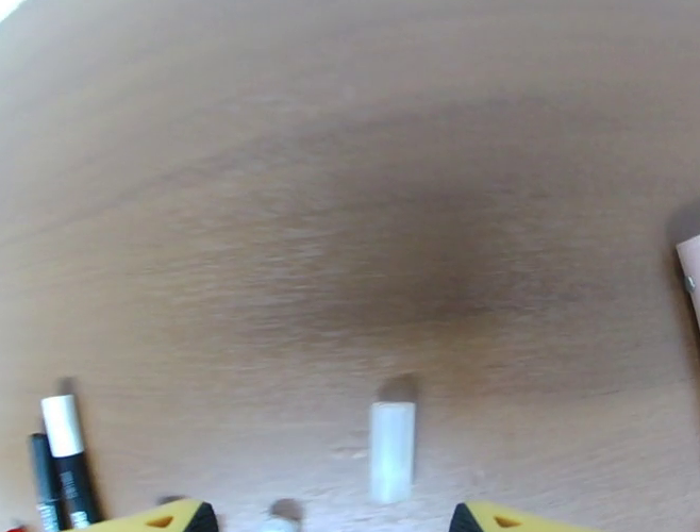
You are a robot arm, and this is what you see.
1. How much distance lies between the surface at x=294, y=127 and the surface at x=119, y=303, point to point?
about 11.8 cm
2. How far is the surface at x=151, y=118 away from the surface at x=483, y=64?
about 16.6 cm
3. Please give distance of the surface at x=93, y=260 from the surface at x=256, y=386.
about 11.3 cm
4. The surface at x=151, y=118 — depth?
about 20.9 cm
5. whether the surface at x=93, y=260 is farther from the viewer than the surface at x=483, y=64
yes
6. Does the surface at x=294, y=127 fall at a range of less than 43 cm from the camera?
yes
